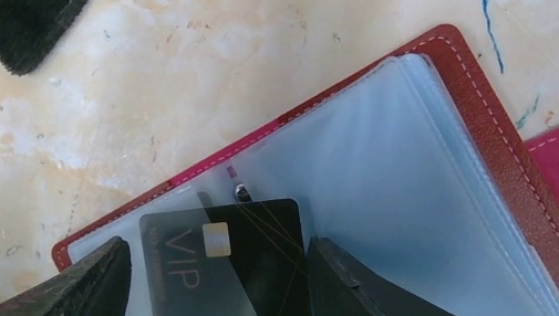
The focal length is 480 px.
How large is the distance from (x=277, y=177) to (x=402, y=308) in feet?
0.248

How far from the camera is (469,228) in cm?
14.8

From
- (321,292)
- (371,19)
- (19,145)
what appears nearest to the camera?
(321,292)

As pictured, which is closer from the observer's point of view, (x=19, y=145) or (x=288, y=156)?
(x=288, y=156)

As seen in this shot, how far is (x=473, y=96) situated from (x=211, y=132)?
0.268ft

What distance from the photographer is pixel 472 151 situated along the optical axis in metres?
0.147

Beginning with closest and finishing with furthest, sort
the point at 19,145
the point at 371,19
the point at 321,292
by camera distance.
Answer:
the point at 321,292 → the point at 371,19 → the point at 19,145

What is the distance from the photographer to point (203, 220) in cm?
16.1

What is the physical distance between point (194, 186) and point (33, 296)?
0.078 meters

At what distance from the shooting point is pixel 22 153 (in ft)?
0.591

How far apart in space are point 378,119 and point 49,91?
0.398 ft

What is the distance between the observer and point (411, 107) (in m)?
0.150

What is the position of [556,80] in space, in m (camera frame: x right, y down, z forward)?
(0.077, -0.022, 0.142)

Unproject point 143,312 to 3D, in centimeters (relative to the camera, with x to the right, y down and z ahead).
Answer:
(-4.9, 5.6, 16.6)

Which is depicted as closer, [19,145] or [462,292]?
[462,292]

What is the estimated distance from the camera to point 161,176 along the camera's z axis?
16.8 centimetres

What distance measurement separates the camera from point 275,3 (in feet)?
0.516

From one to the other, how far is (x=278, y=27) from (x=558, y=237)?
0.341 ft

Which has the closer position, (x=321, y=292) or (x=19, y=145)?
(x=321, y=292)

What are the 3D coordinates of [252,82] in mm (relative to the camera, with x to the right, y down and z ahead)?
(-9, -25, 160)

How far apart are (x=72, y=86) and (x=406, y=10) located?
0.119 meters

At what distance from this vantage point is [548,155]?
0.467ft

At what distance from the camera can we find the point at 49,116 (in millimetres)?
177
